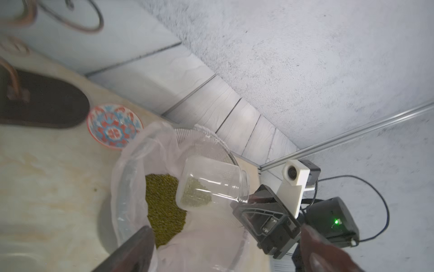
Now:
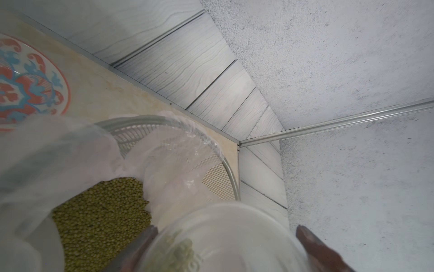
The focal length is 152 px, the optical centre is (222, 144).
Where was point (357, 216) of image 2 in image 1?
[391, 226]
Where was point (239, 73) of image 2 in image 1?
[245, 106]
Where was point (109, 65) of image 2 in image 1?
[161, 115]
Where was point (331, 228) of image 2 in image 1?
[365, 242]
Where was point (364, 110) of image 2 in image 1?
[368, 120]
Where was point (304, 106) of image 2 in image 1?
[308, 124]
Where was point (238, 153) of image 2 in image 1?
[259, 176]
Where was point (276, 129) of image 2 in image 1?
[291, 149]
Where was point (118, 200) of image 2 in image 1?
[167, 193]
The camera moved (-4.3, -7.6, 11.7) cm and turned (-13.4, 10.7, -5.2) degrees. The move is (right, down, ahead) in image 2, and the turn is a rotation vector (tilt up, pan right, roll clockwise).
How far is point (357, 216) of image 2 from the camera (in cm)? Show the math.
Same point in image 1: (391, 226)
Lens distortion: small, but non-square pixels can throw off triangulation
Depth by eye ≈ 56.5 cm
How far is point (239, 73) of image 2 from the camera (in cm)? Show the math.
Same point in image 1: (245, 106)
Lens distortion: small, but non-square pixels can throw off triangulation
Depth by eye ≈ 41.0 cm
